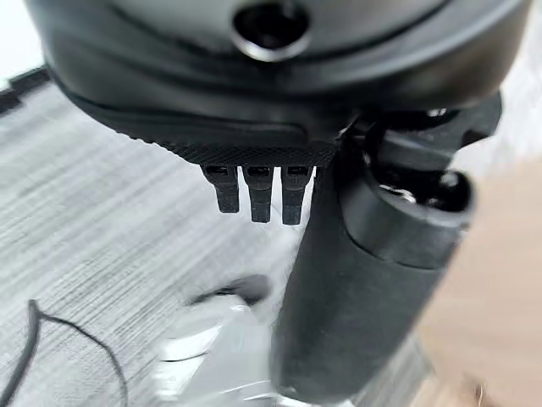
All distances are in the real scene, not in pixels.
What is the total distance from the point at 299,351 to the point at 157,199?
24.10 inches

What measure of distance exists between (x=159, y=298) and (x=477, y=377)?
696mm

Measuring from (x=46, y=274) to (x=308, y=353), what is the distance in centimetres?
64.5

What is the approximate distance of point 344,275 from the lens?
0.065 meters

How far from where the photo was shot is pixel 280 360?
8.9 centimetres

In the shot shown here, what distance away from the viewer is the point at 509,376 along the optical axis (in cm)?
47.8

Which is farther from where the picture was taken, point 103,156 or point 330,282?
point 103,156

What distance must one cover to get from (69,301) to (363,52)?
66.7 cm

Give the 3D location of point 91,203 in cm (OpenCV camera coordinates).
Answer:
(-41.7, -2.1, 56.6)

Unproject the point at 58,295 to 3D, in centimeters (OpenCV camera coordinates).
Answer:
(-44.0, 16.0, 50.6)

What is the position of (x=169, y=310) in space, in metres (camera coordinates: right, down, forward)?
(-0.245, 0.209, 0.560)

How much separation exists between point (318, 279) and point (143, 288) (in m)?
0.592

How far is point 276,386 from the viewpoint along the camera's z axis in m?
0.095

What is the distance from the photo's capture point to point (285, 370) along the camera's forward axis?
0.290 feet

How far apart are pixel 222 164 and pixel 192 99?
1.77 inches

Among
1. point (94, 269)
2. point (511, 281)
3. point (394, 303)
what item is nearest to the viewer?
point (394, 303)

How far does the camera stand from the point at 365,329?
70 millimetres

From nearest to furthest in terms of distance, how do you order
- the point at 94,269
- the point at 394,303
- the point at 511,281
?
the point at 394,303 → the point at 511,281 → the point at 94,269

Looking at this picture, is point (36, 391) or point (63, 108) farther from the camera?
point (63, 108)

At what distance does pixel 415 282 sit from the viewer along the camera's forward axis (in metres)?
0.062

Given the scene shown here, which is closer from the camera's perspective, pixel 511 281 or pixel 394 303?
pixel 394 303

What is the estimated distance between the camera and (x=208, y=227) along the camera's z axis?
24.76 inches

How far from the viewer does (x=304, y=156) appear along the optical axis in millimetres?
74
